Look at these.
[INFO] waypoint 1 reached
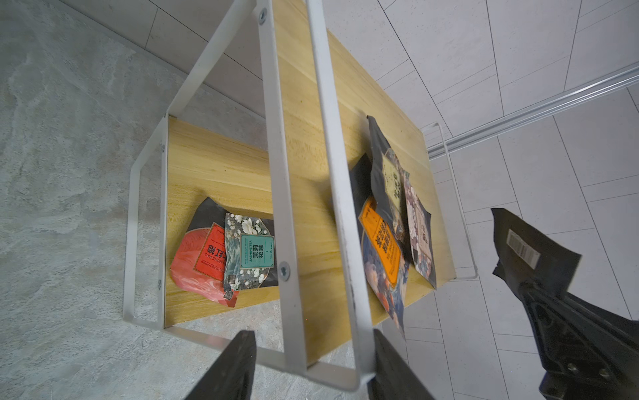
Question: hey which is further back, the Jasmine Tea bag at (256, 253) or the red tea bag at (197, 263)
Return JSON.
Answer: {"estimate": "Jasmine Tea bag"}

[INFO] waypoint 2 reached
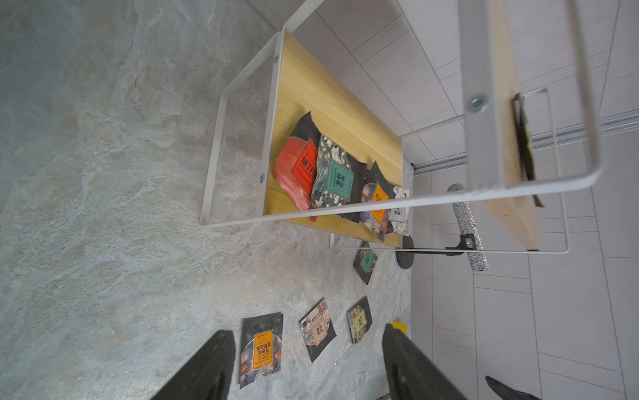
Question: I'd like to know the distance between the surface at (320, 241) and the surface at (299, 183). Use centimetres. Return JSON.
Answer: {"estimate_cm": 27}

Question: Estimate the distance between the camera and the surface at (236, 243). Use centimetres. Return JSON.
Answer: {"estimate_cm": 35}

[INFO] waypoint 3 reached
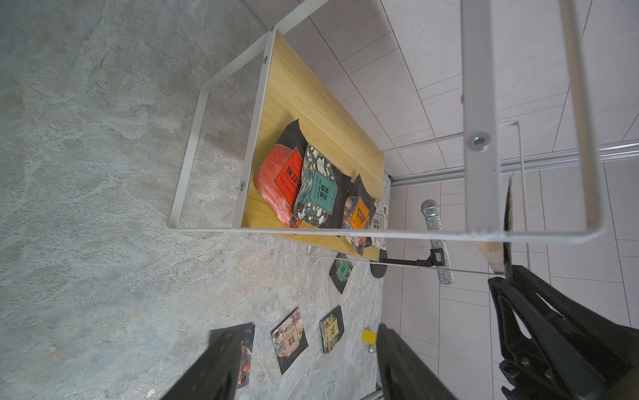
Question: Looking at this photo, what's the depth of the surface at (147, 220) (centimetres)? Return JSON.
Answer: {"estimate_cm": 28}

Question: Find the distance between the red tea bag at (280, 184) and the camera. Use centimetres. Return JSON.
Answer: {"estimate_cm": 22}

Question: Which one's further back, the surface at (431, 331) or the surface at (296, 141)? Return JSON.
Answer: {"estimate": "surface at (431, 331)"}

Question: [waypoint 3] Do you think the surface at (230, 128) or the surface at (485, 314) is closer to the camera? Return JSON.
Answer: {"estimate": "surface at (230, 128)"}

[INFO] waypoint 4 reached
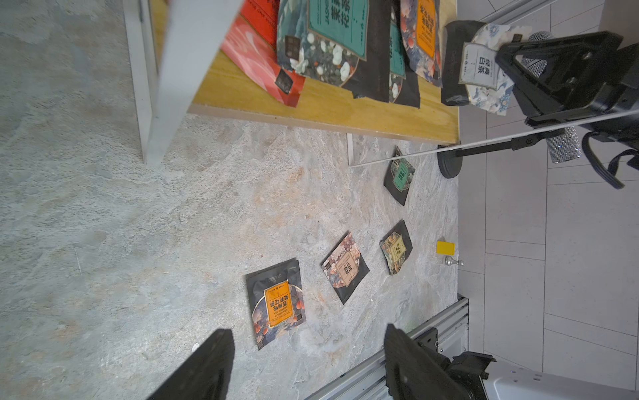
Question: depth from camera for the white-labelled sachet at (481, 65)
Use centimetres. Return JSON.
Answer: {"estimate_cm": 25}

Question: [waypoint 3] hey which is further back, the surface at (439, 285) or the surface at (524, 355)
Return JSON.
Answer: {"estimate": "surface at (439, 285)"}

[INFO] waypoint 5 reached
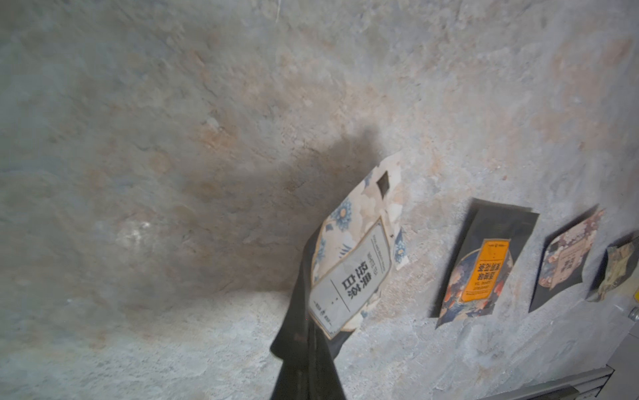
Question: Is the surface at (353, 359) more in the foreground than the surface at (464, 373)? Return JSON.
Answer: {"estimate": true}

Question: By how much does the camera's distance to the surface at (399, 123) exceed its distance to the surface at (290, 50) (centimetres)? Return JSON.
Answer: {"estimate_cm": 3}

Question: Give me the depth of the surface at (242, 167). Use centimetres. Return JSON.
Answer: {"estimate_cm": 9}

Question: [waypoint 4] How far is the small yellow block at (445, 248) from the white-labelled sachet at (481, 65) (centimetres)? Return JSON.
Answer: {"estimate_cm": 42}

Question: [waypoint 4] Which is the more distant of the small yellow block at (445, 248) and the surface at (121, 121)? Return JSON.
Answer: {"estimate": "small yellow block at (445, 248)"}

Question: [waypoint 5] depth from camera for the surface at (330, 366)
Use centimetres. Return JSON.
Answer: {"estimate_cm": 7}

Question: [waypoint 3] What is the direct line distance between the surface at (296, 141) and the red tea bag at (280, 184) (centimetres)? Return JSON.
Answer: {"estimate_cm": 5}

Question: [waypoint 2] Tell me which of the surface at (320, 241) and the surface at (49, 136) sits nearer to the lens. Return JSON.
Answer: {"estimate": "surface at (49, 136)"}

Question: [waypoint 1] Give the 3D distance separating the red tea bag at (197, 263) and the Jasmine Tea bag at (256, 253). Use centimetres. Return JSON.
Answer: {"estimate_cm": 6}

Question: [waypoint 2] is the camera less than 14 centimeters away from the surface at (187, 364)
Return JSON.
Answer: {"estimate": true}

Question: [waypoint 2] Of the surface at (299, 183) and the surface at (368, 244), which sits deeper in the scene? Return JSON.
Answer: {"estimate": "surface at (368, 244)"}

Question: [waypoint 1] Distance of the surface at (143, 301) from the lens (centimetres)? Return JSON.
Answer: {"estimate_cm": 31}

